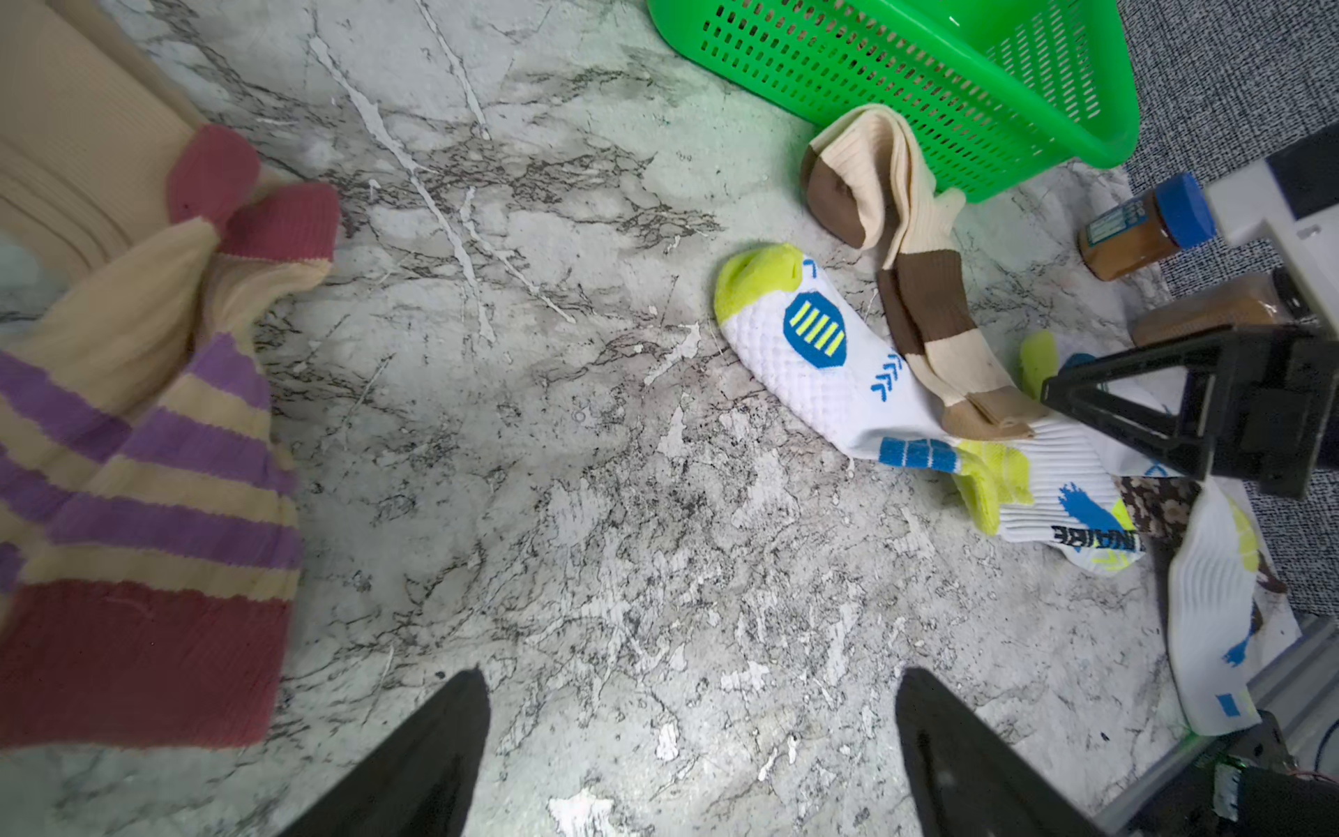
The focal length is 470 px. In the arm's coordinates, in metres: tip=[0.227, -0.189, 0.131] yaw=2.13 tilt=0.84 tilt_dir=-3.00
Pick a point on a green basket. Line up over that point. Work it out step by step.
Green basket: at (1006, 79)
Spot straight below the gripper: (569, 626)
Gap right in the image ~ 0.203 m
Gap up in the image ~ 0.268 m
Image right, in the arm's axes = (cos(yaw), sin(yaw)) = (cos(2.13), sin(2.13)) = (-0.531, 0.848)
Image up, in the arm's axes = (-sin(yaw), cos(yaw)) = (-0.848, -0.531)
Move = gap right * image right + gap up * image up = 0.203 * (-0.531, 0.848) + 0.268 * (-0.848, -0.531) = (-0.335, 0.030) m
Goal = tip + move = (0.227, -0.189) + (-0.335, 0.030) = (-0.108, -0.159) m
Length of the move = sqrt((-0.335)**2 + 0.030**2) = 0.336 m
Lined up before the move (within 0.02 m)? 0.336 >= 0.02, so no
